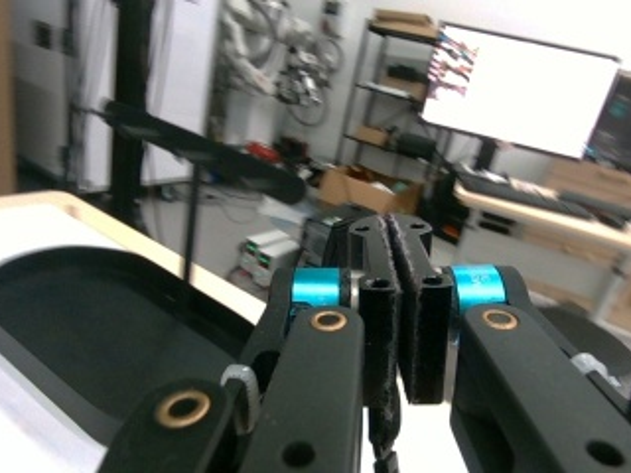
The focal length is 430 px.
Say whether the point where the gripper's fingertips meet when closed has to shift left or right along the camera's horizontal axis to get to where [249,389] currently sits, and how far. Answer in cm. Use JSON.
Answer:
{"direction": "left", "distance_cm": 2.5}

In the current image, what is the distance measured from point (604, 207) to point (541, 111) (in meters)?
0.427

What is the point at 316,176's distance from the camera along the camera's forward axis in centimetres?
335.1

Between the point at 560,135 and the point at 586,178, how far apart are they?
2.635 feet

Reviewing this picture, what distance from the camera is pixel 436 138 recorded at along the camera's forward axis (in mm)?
3078

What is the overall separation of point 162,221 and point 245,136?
112.0 centimetres

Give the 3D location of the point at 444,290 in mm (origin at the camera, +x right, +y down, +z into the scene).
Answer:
(24, 10, 77)

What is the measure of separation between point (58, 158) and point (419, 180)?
2260 millimetres

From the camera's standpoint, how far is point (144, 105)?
136.5 centimetres

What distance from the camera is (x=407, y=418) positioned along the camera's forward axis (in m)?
0.378

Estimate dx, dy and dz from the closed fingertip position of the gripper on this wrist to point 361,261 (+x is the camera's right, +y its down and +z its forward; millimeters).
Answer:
(-5, -1, -15)

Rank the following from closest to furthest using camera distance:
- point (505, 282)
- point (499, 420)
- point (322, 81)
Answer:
point (499, 420) → point (505, 282) → point (322, 81)

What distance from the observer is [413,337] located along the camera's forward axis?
0.080 m

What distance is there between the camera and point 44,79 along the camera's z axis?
203.9 centimetres

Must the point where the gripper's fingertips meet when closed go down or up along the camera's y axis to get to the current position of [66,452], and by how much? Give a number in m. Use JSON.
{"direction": "down", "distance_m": 0.137}

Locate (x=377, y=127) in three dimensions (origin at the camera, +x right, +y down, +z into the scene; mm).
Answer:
(503, -876, 3409)

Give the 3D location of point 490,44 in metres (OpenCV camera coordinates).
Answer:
(0.618, -0.680, 1.472)

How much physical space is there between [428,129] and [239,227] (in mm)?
1655

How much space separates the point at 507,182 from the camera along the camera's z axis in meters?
1.586

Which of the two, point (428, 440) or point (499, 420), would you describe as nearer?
point (499, 420)

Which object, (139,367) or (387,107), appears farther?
(387,107)

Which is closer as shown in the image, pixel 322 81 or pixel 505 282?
pixel 505 282

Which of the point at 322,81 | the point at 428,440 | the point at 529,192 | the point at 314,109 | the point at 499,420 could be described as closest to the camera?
the point at 499,420

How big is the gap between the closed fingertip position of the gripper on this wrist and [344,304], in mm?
30

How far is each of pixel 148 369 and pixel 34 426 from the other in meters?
0.088

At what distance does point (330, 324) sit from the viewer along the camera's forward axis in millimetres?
70

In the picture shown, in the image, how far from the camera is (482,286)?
0.268ft
